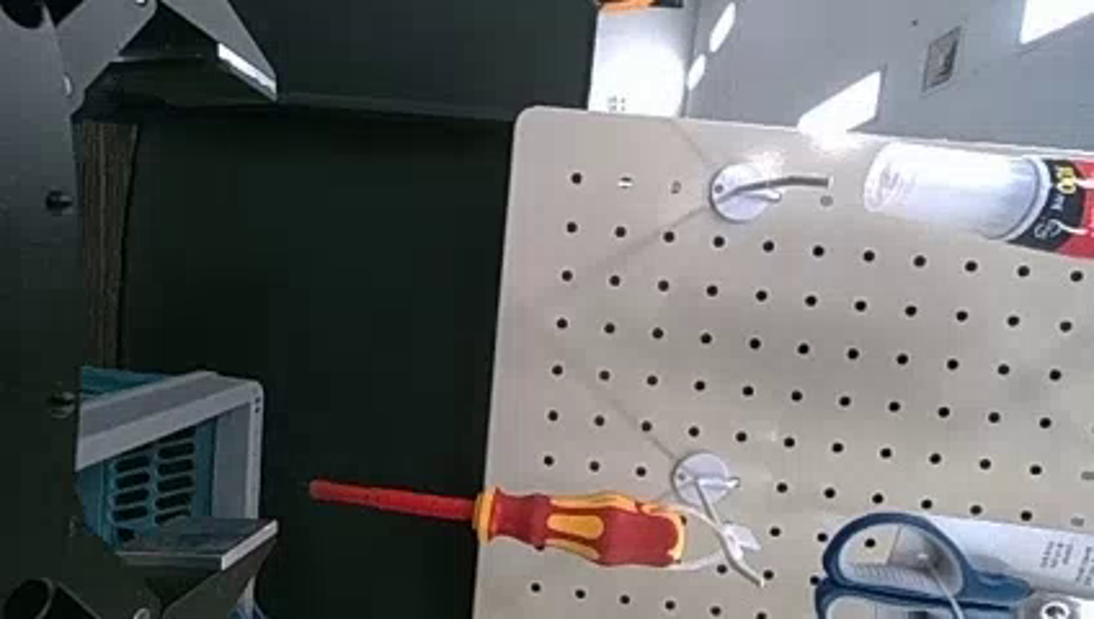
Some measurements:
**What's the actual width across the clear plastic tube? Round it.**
Roughly 3 cm

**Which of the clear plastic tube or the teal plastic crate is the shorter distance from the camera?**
The clear plastic tube

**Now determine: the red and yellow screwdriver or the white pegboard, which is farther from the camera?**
The white pegboard

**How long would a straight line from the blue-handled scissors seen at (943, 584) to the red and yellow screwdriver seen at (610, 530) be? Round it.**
Roughly 15 cm

